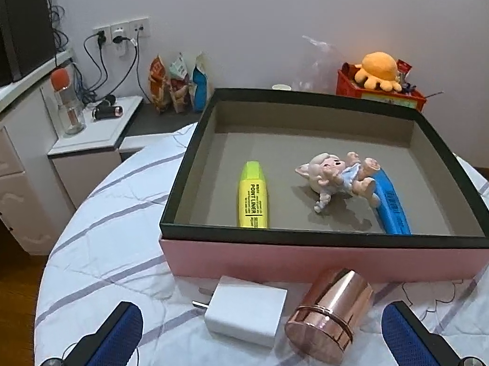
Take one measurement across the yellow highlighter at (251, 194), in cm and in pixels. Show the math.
True span ≈ 2.8 cm
Endpoints: (237, 194), (268, 194)
Apparent span = 268 - 237 = 31 px
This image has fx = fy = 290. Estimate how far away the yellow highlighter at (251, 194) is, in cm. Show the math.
Depth = focal length · true span / apparent span = 290 · 2.8 / 31 = 26.2 cm
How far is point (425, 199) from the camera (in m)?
0.296
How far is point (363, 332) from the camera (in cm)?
19.7
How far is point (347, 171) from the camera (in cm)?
25.3
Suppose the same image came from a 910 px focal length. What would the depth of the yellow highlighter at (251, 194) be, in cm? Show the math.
Depth = focal length · true span / apparent span = 910 · 2.8 / 31 = 82.2 cm
